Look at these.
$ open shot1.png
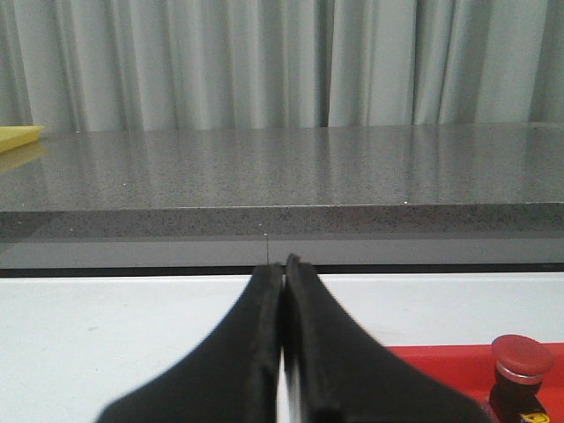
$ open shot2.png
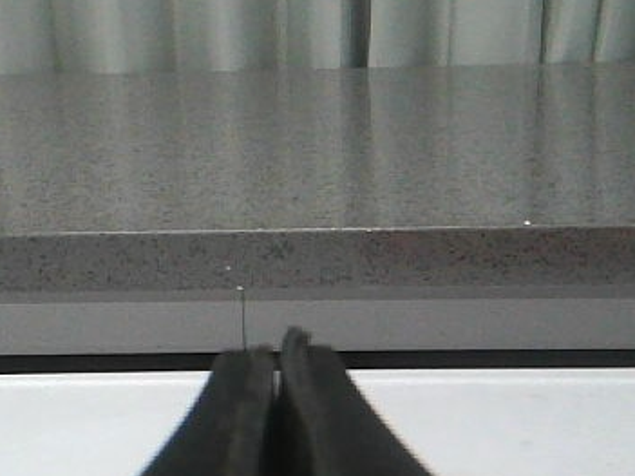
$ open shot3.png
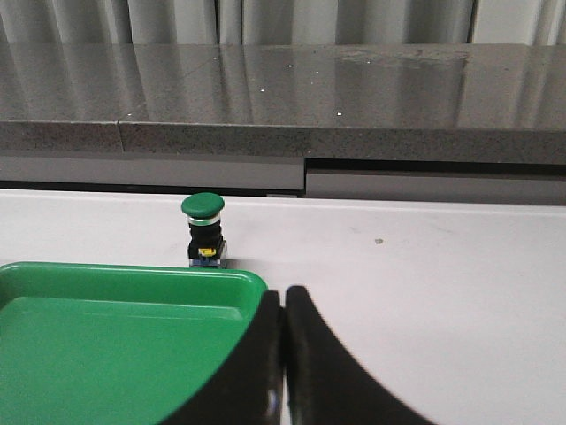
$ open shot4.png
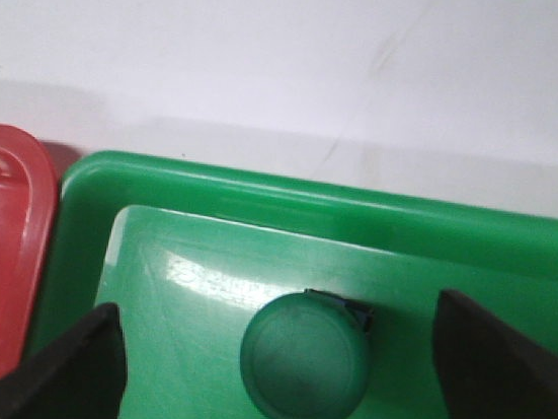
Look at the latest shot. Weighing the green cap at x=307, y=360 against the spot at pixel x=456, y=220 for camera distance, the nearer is the green cap at x=307, y=360.
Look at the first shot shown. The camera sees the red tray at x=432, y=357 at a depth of 37.2 cm.
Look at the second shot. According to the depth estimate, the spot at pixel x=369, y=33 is 108.4 cm from the camera.
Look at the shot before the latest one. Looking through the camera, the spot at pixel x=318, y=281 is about 40.7 cm away.
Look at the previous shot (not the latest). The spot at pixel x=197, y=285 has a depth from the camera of 37.6 cm.
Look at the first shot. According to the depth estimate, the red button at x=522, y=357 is 29.6 cm from the camera.
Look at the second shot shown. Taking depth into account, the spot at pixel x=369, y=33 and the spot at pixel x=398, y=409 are 64.8 cm apart.
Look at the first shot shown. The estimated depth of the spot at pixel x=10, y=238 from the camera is 58.8 cm.
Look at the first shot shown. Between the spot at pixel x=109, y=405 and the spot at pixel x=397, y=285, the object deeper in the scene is the spot at pixel x=397, y=285.
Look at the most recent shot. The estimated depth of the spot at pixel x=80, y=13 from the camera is 27.8 cm.
